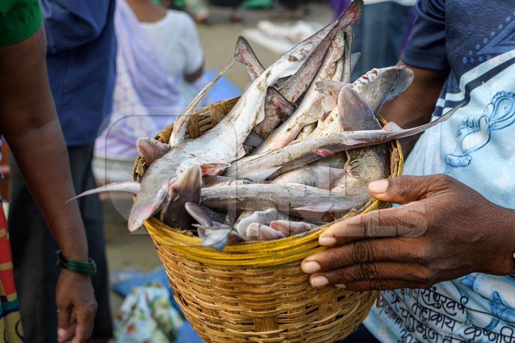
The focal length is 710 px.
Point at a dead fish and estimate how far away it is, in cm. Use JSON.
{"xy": [217, 137], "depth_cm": 94.1}
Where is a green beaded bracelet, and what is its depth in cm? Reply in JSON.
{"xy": [76, 264], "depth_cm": 108.8}
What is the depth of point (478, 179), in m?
0.907
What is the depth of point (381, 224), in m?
0.784
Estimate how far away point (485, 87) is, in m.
0.917
